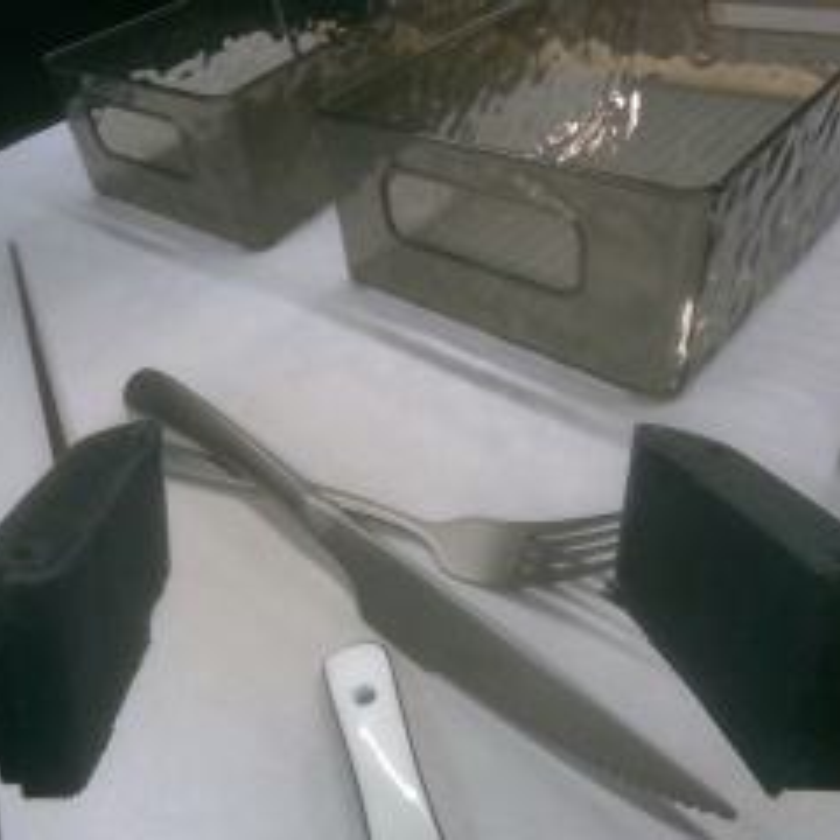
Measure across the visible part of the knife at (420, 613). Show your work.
Real span ≈ 2.1 cm
Opposite edges: (397, 643), (444, 582)
Span in the image = √((444 - 397)² + (643 - 582)²) = 77 px
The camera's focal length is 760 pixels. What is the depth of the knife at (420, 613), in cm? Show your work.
Distance from the camera = focal length × real span / span in the image = 760 × 2.1 / 77 = 20.7 cm
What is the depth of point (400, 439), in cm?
26.1
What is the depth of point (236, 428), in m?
0.270
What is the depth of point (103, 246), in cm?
40.3
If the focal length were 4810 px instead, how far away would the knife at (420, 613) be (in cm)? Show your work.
Distance from the camera = focal length × real span / span in the image = 4810 × 2.1 / 77 = 131.2 cm
